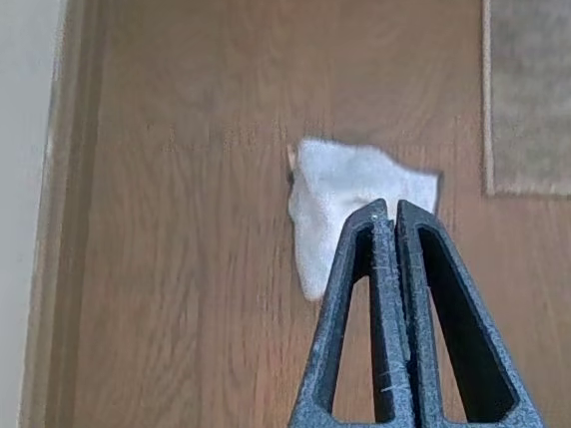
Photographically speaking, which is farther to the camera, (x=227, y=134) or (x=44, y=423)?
(x=227, y=134)

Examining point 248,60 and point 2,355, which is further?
point 248,60

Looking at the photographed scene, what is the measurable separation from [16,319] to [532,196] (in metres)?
0.501

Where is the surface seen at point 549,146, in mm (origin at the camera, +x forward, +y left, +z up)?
(659, -271, 70)

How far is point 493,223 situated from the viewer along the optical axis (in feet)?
2.153

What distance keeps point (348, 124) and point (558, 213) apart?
0.235 metres

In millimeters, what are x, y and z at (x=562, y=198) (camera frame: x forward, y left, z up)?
(653, -284, 16)

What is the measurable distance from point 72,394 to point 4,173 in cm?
23.1

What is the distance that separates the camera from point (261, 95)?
69.6cm

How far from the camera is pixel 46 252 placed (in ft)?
1.986

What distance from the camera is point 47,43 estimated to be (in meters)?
0.610

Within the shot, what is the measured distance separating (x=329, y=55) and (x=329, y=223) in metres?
0.201

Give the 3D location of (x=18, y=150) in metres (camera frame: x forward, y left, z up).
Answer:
(0.562, 0.220, 0.052)

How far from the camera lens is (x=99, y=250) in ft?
2.212

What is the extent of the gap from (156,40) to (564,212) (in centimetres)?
46.2

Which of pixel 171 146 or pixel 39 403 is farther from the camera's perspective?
pixel 171 146

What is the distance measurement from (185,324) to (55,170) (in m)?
0.191

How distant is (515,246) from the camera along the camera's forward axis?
65.1 centimetres

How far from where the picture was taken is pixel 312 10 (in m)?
0.709

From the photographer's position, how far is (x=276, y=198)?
677mm

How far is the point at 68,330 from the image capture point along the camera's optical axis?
636 mm
